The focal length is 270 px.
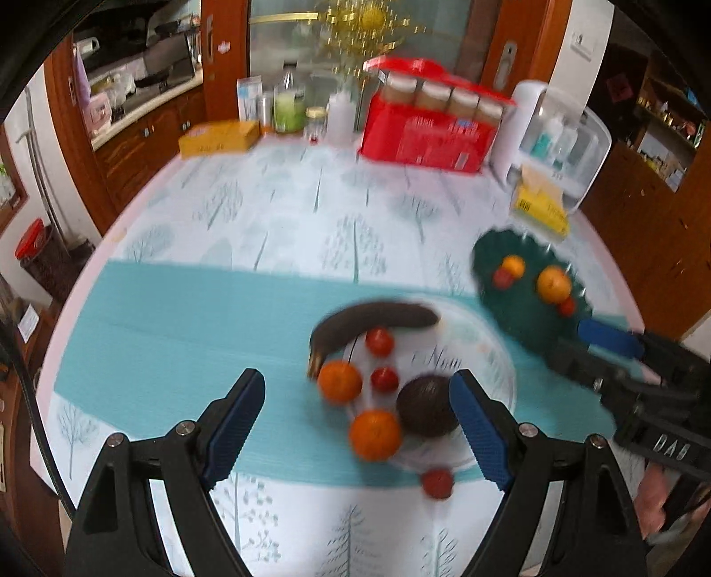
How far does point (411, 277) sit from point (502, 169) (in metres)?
0.424

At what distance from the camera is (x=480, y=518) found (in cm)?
18.3

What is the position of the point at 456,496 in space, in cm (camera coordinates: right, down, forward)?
(9.7, 18.7, 19.8)

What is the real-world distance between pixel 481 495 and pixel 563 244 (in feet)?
1.709

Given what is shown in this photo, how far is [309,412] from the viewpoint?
23.7cm

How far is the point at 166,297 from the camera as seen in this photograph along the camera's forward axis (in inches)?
11.14

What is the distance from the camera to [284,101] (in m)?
0.471

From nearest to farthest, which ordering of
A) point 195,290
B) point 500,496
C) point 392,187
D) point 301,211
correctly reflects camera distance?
point 500,496 < point 195,290 < point 301,211 < point 392,187

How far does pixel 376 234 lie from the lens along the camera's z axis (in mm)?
382

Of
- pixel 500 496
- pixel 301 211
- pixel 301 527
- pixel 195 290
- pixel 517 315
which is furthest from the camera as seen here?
pixel 301 211

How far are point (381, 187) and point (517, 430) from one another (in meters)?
0.458

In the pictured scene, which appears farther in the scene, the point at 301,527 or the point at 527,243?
the point at 527,243

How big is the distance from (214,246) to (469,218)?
417 millimetres

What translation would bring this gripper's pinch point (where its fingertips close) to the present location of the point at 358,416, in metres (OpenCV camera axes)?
(0.004, 0.063, 0.086)

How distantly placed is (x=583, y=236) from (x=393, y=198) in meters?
0.527

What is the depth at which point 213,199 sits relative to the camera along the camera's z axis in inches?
15.67

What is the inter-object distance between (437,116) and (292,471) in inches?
22.69

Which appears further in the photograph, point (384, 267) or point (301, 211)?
point (301, 211)

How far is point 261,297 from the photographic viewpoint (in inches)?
11.85

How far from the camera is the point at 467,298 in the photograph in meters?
0.334

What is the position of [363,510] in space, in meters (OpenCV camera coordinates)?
(0.008, 0.184, 0.188)

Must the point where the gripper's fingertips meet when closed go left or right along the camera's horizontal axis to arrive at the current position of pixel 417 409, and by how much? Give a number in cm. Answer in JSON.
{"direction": "right", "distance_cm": 5.1}

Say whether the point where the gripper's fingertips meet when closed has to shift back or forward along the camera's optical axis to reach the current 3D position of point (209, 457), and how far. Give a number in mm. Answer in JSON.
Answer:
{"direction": "back", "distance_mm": 69}

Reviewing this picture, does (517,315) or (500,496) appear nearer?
(500,496)

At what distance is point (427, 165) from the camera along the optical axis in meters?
0.519

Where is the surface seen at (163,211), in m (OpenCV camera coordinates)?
(-0.332, -0.157, 0.373)

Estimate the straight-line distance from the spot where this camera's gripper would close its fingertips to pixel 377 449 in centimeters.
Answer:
10.8
